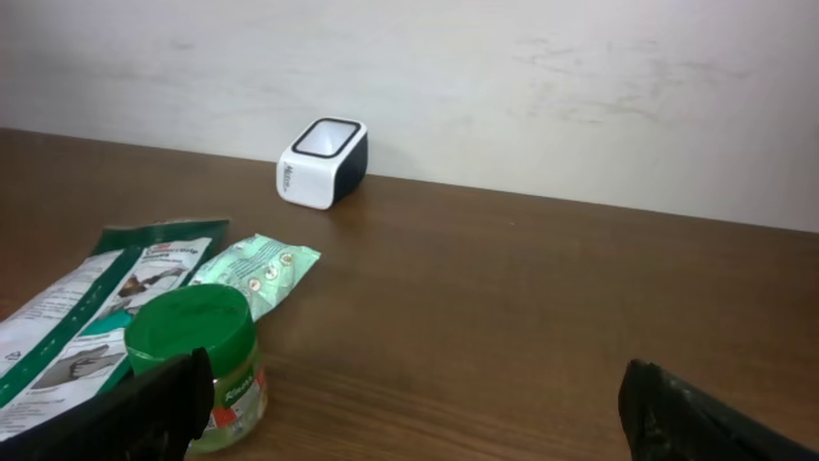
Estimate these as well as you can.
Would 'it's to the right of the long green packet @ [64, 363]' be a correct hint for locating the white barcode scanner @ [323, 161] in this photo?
yes

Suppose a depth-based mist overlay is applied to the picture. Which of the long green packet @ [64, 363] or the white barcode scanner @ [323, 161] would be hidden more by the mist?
the white barcode scanner

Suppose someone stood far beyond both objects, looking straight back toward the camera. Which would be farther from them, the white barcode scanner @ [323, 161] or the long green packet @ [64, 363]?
the long green packet

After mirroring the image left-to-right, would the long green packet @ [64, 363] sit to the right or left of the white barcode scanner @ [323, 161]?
right

